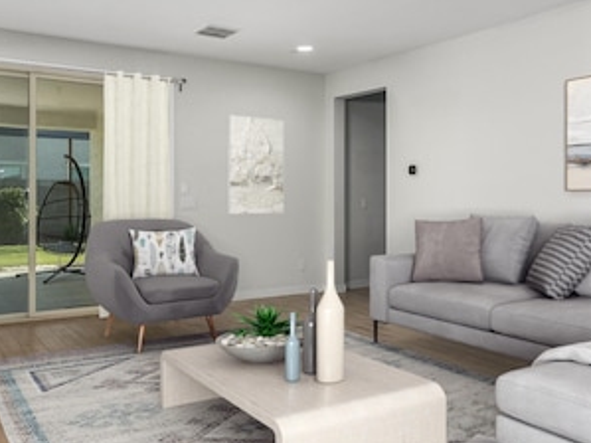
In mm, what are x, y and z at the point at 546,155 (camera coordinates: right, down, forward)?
(1825, -488, 4503)

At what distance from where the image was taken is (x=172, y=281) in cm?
440

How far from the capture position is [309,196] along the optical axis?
6.70m

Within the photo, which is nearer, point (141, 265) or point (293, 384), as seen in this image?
point (293, 384)

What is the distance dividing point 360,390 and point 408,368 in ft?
4.83

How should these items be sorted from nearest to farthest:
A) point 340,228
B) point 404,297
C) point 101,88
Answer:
1. point 404,297
2. point 101,88
3. point 340,228

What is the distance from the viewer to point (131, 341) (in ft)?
14.6

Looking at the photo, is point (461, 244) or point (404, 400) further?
point (461, 244)

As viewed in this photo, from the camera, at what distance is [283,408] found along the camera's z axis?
2.16m

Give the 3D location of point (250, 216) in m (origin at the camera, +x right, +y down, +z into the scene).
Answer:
(-0.48, -0.06, 6.24)

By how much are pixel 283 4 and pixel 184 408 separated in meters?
2.79

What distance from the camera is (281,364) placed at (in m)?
2.67

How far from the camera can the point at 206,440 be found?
2679 millimetres

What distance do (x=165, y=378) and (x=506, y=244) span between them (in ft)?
8.08

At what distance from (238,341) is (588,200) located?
284 centimetres

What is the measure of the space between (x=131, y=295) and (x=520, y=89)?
324 centimetres

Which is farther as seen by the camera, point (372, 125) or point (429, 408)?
point (372, 125)

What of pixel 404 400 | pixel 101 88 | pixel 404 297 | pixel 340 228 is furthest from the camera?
pixel 340 228

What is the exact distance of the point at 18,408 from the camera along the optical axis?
3046 mm

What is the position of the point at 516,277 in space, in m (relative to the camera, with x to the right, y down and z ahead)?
(1.45, 0.37, 4.08)

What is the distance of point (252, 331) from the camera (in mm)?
2740

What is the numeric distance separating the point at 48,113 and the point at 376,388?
4097 mm

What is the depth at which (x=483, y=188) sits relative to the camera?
497cm
